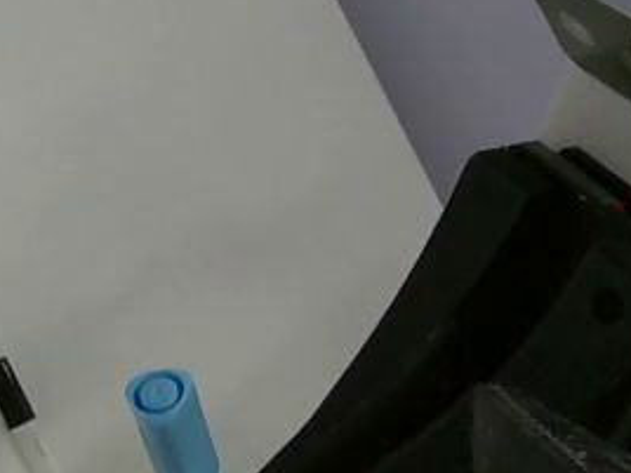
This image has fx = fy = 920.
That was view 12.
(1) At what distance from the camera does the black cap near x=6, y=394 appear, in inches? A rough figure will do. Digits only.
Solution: 15
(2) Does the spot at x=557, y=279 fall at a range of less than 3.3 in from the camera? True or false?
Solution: False
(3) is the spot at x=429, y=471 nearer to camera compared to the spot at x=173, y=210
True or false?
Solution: True
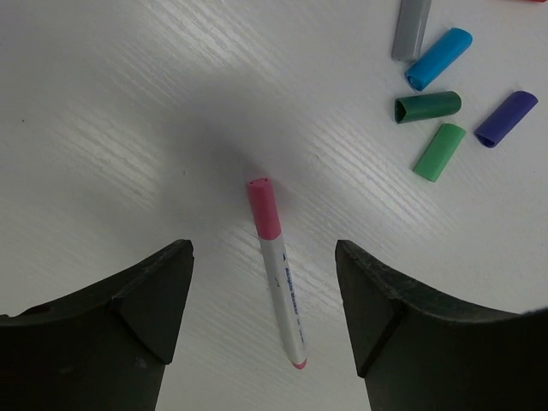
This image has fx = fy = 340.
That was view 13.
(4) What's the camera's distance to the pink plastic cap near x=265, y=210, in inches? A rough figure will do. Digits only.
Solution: 7
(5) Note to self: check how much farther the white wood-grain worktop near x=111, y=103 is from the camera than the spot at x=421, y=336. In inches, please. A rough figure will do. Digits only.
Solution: 3
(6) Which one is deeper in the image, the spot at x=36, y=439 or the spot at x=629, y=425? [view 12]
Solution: spot at x=36, y=439
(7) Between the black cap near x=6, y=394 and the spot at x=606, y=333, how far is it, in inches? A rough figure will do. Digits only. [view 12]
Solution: 11
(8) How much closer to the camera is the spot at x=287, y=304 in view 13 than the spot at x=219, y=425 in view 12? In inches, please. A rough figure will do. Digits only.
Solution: 11
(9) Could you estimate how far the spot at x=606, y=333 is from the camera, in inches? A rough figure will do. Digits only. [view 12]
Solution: 7
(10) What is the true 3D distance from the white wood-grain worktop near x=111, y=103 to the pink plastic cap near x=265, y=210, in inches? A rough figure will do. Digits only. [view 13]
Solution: 3
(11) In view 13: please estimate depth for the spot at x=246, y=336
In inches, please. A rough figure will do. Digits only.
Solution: 8
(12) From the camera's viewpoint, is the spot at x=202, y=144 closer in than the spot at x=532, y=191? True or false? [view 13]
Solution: True
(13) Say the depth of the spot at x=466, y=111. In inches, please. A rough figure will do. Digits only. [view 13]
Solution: 7
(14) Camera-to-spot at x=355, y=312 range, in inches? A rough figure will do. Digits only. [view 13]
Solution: 5
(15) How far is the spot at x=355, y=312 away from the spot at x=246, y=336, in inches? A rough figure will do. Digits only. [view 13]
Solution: 4
